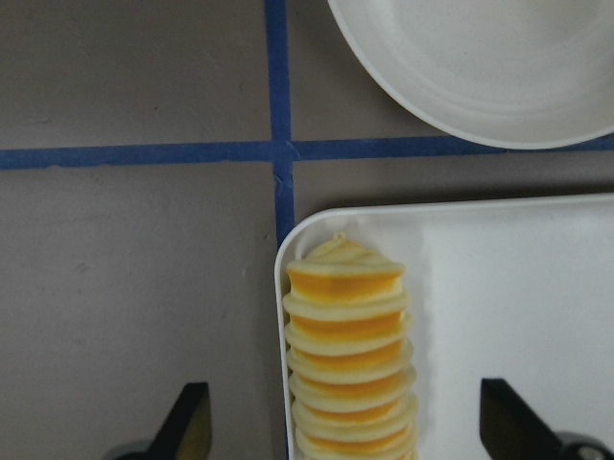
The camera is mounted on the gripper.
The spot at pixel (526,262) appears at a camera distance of 0.246 meters.
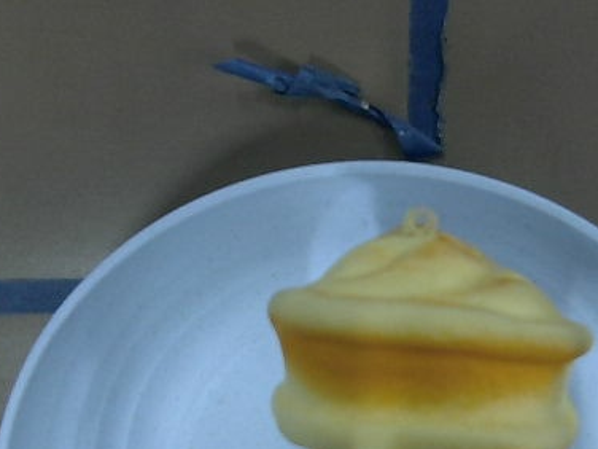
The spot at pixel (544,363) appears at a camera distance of 0.113 meters.
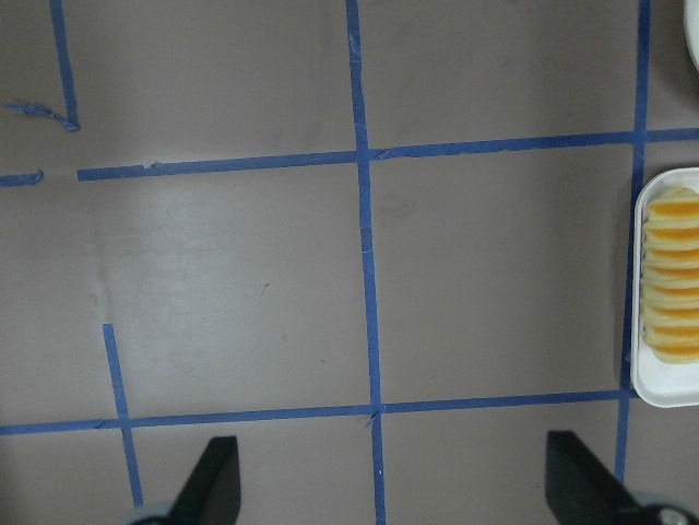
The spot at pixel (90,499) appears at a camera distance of 0.516 meters.
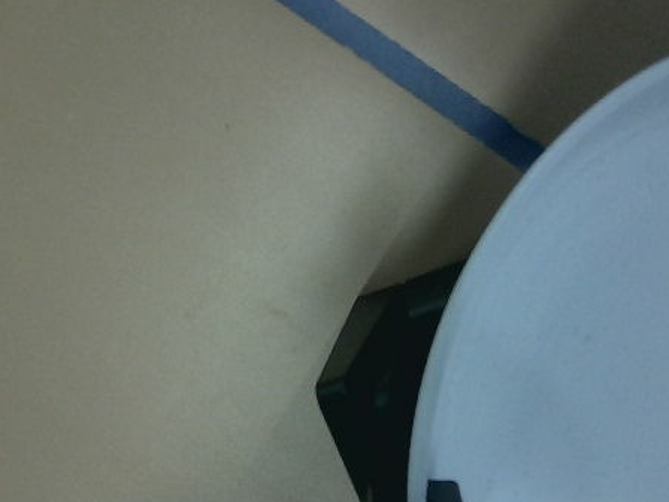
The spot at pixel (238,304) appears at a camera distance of 0.237 meters.
